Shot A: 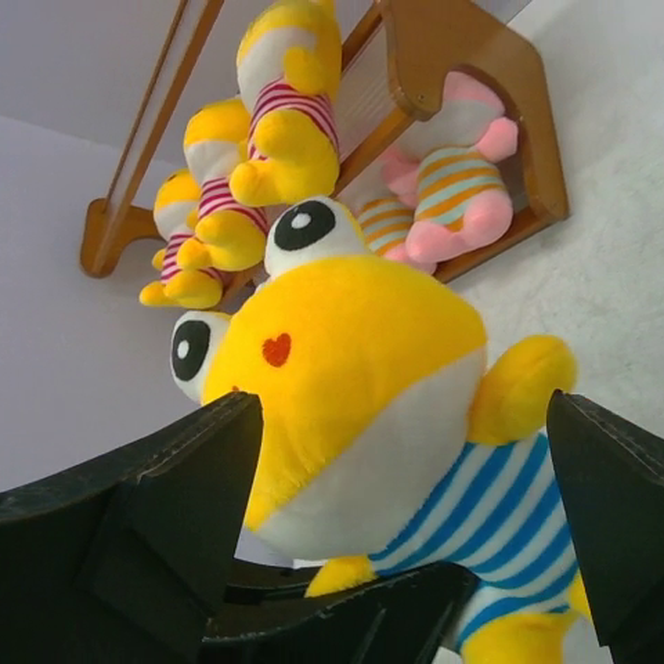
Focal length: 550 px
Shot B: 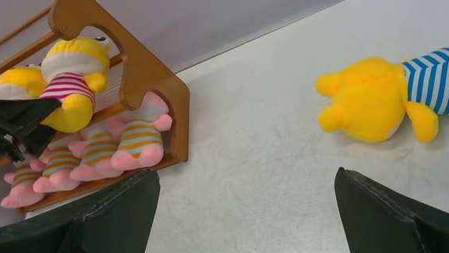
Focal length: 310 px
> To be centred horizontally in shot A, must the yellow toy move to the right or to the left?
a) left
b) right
b) right
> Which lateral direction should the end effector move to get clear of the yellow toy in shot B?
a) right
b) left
b) left
